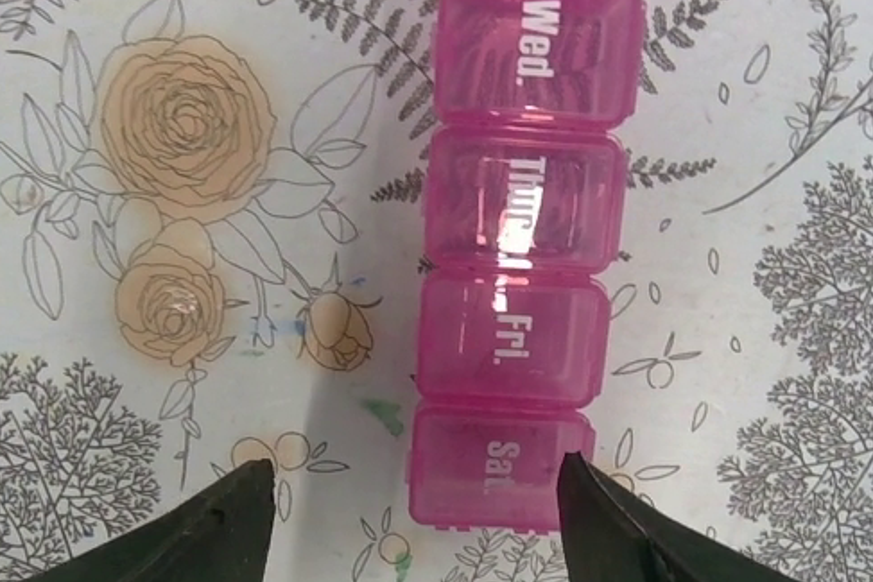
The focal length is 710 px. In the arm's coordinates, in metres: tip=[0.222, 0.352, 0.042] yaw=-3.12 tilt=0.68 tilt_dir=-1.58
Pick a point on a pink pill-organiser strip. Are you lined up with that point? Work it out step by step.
Pink pill-organiser strip: pixel (538, 38)
Going straight down, the gripper lands at: (415, 470)
Offset right in the image ≈ 0.024 m
Offset up in the image ≈ 0.087 m
Image right, in the arm's axes = (cos(yaw), sin(yaw)) = (cos(-3.12), sin(-3.12)) = (-1.000, -0.022)
Image up, in the arm's axes = (-sin(yaw), cos(yaw)) = (0.022, -1.000)
Move = offset right * image right + offset up * image up = 0.024 * (-1.000, -0.022) + 0.087 * (0.022, -1.000) = (-0.022, -0.088) m
Target = tip + move = (0.222, 0.352) + (-0.022, -0.088) = (0.200, 0.264) m
Distance to move = sqrt((-0.022)^2 + (-0.088)^2) = 0.091 m
Lined up (within 0.02 m)? 0.091 >= 0.02, so no
